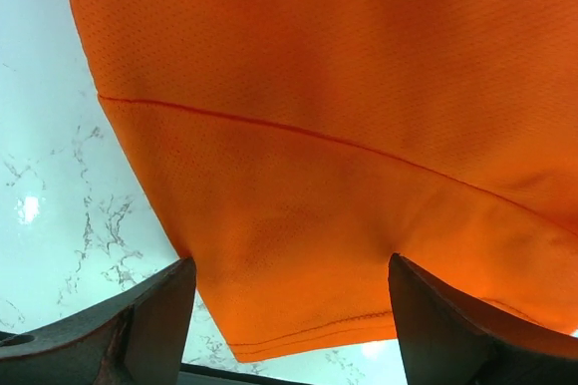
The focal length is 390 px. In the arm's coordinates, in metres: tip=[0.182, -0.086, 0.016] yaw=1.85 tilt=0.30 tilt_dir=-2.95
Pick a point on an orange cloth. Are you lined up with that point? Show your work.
Orange cloth: pixel (312, 128)
Where the gripper would land: (290, 263)
Offset right in the picture ≈ 0.007 m
Offset up in the picture ≈ 0.054 m
Picture right, in the arm's axes = (cos(yaw), sin(yaw)) = (cos(1.85), sin(1.85)) = (-0.276, 0.961)
Picture up, in the arm's axes = (-sin(yaw), cos(yaw)) = (-0.961, -0.276)
Move = offset right * picture right + offset up * picture up = 0.007 * (-0.276, 0.961) + 0.054 * (-0.961, -0.276) = (-0.054, -0.008) m
Goal = tip + move = (0.182, -0.086) + (-0.054, -0.008) = (0.128, -0.094) m
Distance to move = sqrt((-0.054)^2 + (-0.008)^2) = 0.055 m
Lined up (within 0.02 m)? 0.055 >= 0.02, so no
